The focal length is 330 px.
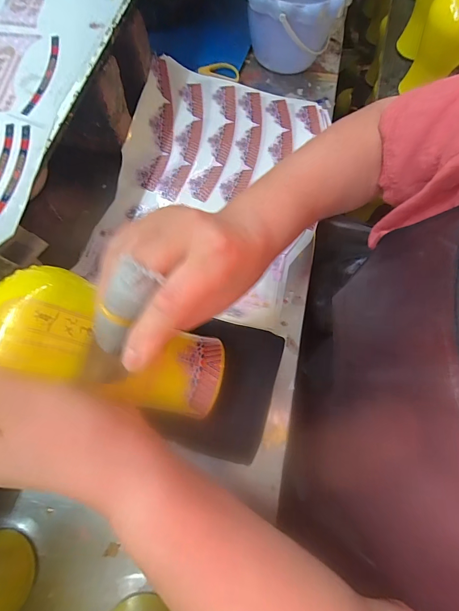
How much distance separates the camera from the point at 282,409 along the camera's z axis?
0.369 meters

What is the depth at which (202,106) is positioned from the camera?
0.483 meters

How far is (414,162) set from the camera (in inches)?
10.49

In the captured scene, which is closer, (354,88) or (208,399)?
(208,399)

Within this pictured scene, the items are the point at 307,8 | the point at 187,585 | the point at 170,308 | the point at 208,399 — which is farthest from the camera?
the point at 307,8

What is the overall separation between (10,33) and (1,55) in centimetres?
3.1

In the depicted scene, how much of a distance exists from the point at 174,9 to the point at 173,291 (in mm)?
561

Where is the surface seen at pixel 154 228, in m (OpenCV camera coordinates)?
(-0.043, -0.047, 0.195)

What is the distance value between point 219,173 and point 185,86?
0.164 m

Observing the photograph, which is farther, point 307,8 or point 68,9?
point 307,8

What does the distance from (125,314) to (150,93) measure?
1.342ft

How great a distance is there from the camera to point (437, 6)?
18.50 inches

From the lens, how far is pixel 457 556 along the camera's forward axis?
0.186m

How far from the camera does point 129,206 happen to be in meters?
0.429

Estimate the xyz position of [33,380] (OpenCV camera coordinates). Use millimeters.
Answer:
(-110, 41, 199)

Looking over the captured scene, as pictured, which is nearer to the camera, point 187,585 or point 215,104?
point 187,585

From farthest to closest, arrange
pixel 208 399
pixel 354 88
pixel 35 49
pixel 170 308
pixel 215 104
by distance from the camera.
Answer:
pixel 354 88
pixel 215 104
pixel 35 49
pixel 208 399
pixel 170 308

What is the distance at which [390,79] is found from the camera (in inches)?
24.34

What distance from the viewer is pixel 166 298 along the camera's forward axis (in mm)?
176

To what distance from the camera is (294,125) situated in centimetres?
48.5

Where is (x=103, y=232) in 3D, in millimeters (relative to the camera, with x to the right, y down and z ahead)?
(-155, -93, 415)

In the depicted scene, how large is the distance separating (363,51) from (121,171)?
3.598 ft

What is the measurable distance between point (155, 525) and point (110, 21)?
18.30 inches
